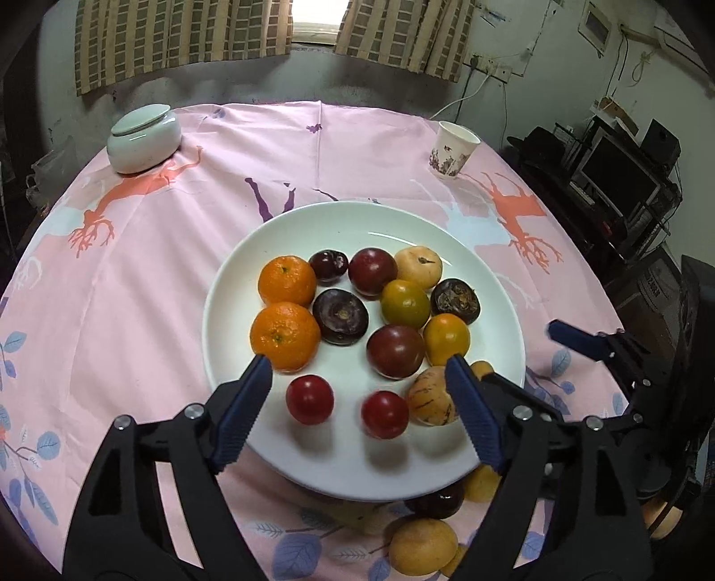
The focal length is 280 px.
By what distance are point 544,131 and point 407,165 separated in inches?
39.55

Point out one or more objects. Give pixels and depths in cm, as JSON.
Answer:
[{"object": "white plate", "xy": [313, 223], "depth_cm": 25.1}, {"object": "red tomato", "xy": [384, 414], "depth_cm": 14.9}]

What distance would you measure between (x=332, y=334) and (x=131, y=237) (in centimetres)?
25.6

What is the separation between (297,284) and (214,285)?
62mm

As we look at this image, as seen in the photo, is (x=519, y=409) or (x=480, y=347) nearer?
(x=519, y=409)

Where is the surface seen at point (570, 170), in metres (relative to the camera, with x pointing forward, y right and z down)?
(1.091, 1.182, -0.634)

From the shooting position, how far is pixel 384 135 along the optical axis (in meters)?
0.466

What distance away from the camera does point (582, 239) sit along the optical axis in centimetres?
74.6

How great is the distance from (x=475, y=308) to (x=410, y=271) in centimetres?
6.6

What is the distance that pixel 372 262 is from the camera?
21.5 centimetres

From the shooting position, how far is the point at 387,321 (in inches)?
8.14

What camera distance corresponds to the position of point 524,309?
269 millimetres

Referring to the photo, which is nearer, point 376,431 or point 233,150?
point 376,431

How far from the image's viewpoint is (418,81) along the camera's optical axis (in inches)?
33.97

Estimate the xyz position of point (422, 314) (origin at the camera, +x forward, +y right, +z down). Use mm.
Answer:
(202, 48, 23)

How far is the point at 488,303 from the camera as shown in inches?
9.48

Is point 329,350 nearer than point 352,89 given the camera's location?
Yes

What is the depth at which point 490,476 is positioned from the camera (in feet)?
0.431
